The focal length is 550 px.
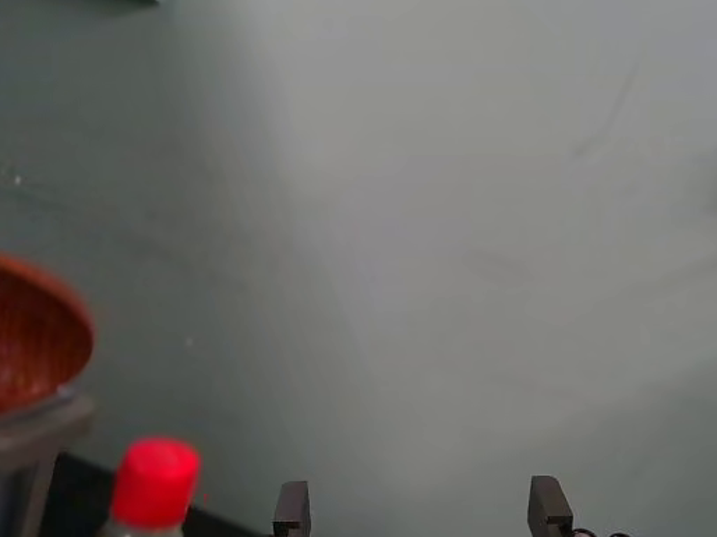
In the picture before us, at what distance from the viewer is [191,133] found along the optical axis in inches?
30.43

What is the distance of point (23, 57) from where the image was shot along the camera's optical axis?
0.81m

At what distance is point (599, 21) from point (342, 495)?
701 mm

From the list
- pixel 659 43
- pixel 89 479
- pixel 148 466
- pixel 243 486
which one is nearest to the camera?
pixel 148 466

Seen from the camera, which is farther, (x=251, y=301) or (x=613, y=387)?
(x=251, y=301)

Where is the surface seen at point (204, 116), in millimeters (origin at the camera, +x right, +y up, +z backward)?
(-210, 207, -769)

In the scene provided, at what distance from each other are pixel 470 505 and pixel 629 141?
51.4cm

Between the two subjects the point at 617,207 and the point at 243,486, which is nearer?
the point at 617,207

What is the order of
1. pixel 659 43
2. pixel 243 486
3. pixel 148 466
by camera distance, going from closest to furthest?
pixel 148 466 < pixel 659 43 < pixel 243 486

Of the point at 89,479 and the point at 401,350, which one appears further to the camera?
the point at 401,350

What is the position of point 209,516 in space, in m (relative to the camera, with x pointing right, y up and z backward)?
(-0.127, -0.212, -0.462)

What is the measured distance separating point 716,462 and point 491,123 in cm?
51.7

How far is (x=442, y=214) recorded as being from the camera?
0.72 meters

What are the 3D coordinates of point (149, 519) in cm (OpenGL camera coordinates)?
(-8.5, -10.2, -22.1)

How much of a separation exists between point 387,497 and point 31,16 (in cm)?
84.4

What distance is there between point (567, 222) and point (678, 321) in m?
0.19

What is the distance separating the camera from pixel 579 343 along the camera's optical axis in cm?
68.9

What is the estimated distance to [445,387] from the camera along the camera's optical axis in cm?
72.3

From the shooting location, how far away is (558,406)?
2.284 feet

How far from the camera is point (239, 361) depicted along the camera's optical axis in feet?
2.53

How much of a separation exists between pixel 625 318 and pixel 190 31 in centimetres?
69.1

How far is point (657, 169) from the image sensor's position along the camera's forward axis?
2.171ft

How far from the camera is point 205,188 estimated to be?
0.77 meters
